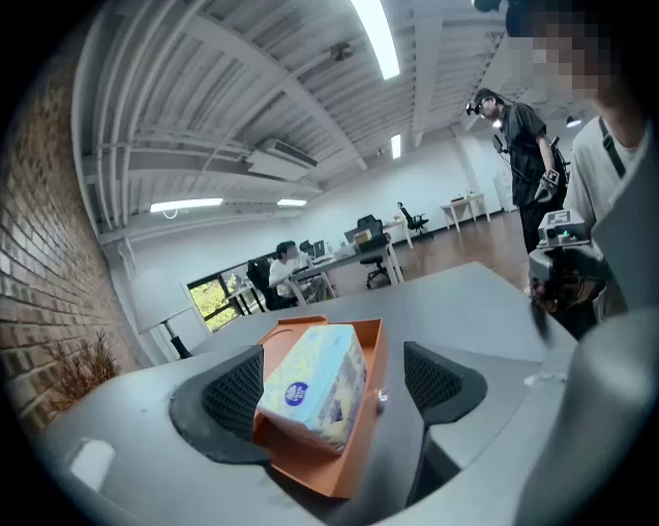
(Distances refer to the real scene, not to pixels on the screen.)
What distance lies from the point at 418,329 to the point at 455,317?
8.0 centimetres

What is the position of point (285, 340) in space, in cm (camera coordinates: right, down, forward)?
(-8.9, 15.5, 28.7)

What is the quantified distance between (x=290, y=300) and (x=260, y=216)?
3.216 meters

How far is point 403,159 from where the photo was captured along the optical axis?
356.6 centimetres

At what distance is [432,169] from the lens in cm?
333.4

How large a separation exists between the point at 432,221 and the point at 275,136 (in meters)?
4.145

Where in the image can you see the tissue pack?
(313, 385)

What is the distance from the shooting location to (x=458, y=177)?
10.141ft

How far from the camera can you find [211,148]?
150.4 centimetres

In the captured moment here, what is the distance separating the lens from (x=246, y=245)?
4261mm

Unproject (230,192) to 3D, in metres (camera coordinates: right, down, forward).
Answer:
(-2.259, -1.603, 3.030)

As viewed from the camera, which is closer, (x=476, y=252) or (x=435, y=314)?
(x=435, y=314)

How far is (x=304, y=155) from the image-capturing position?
259.6cm

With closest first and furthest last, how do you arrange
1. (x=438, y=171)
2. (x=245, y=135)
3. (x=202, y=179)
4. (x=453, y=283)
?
1. (x=453, y=283)
2. (x=245, y=135)
3. (x=202, y=179)
4. (x=438, y=171)

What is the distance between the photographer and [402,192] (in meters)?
3.829

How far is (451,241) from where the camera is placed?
276.4 centimetres

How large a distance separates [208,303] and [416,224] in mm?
5393

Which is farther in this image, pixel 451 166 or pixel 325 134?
pixel 451 166
